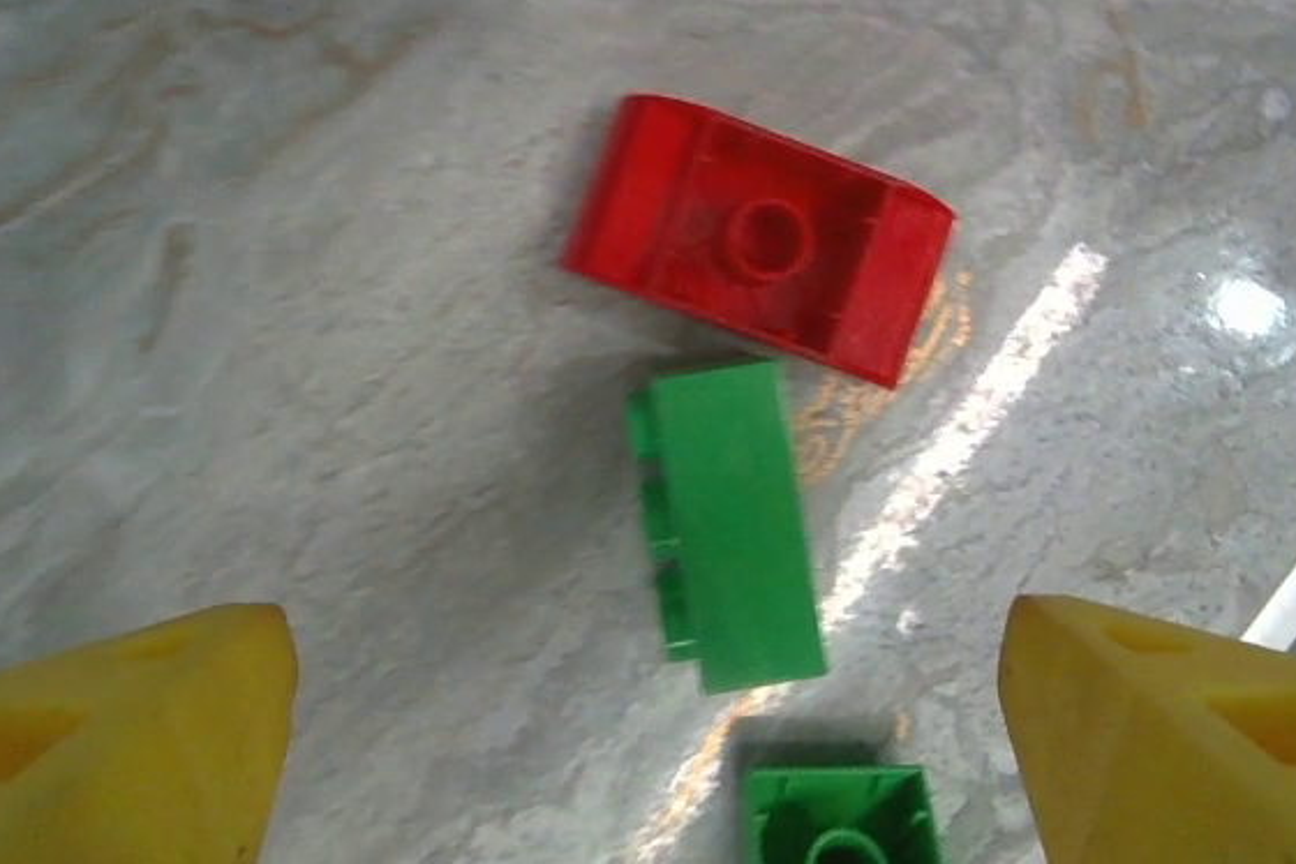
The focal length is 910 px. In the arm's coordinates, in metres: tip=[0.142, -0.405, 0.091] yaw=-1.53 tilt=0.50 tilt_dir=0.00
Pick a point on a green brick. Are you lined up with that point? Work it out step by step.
Green brick: pixel (731, 530)
Spot straight below the gripper: (634, 525)
Error right in the image: about 0.013 m
Error up in the image: about 0.005 m
Image right, in the arm's axes = (cos(yaw), sin(yaw)) = (cos(-1.53), sin(-1.53)) = (0.041, -0.999)
Image up, in the arm's axes = (-sin(yaw), cos(yaw)) = (0.999, 0.041)
Move = error right * image right + error up * image up = 0.013 * (0.041, -0.999) + 0.005 * (0.999, 0.041) = (0.006, -0.013) m
New position = tip + move = (0.142, -0.405) + (0.006, -0.013) = (0.148, -0.418) m
Distance to move = sqrt(0.006^2 + (-0.013)^2) = 0.014 m
Lined up (within 0.02 m)? 0.014 < 0.02, so yes
